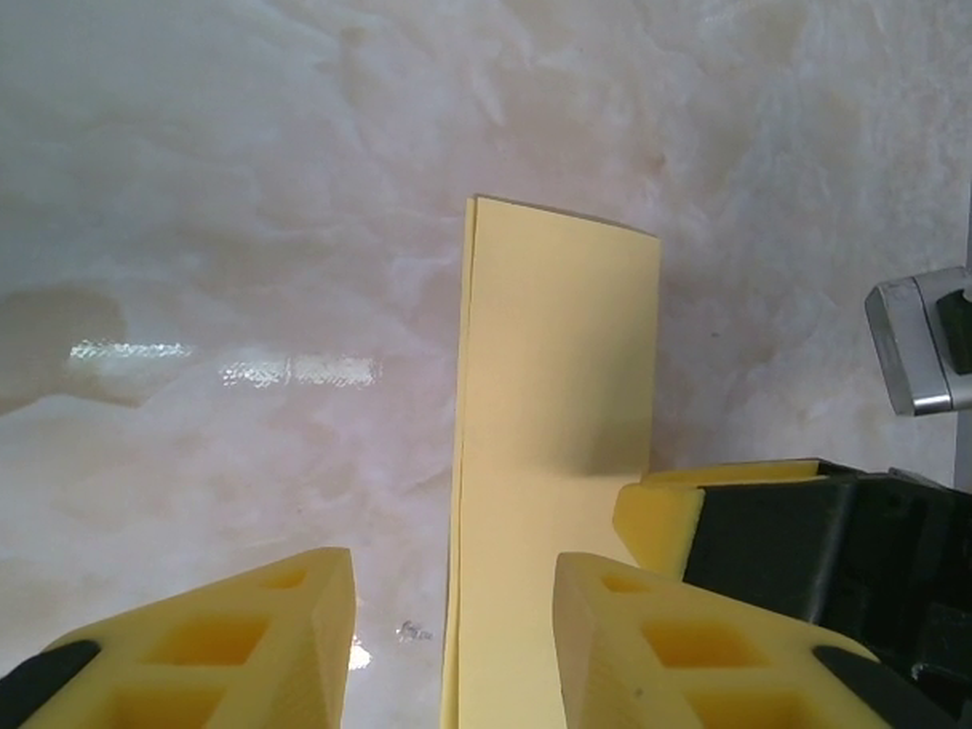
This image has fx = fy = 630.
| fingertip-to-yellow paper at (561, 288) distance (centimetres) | 14 |
